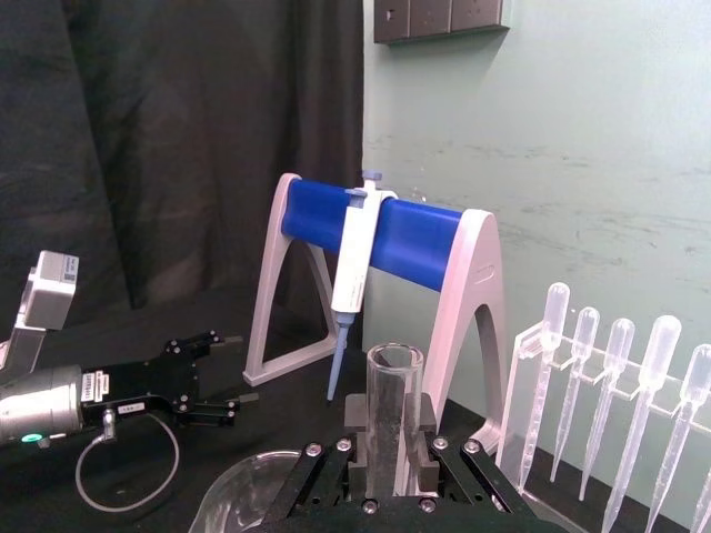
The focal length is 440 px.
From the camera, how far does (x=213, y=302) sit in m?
0.843

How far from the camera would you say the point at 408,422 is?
0.139 meters

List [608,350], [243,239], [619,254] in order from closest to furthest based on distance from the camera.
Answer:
[608,350] → [619,254] → [243,239]

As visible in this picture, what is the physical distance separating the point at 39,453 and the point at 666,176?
0.837 m

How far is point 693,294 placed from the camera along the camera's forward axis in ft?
1.967

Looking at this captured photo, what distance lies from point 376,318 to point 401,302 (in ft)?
0.364

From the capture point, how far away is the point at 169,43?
706 mm

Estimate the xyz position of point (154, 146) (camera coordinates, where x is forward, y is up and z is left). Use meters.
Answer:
(0.747, 0.209, 0.343)

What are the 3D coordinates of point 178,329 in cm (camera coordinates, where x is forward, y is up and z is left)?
(74.6, -10.6, 30.2)

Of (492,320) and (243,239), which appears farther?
(243,239)

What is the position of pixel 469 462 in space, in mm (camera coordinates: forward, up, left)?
(132, -59, -35)

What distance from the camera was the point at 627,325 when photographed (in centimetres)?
28.9

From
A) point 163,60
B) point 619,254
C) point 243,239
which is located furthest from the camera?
point 243,239

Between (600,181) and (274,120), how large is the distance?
1.890 feet

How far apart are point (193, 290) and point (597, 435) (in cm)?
75.6

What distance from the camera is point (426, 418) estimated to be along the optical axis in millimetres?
145

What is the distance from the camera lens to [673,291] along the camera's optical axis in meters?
0.615

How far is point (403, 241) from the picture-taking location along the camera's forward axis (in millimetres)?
407

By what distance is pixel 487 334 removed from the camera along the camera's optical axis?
421 mm

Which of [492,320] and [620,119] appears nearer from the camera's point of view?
[492,320]

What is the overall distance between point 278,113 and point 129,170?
28.9 centimetres

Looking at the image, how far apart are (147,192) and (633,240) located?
0.788 metres
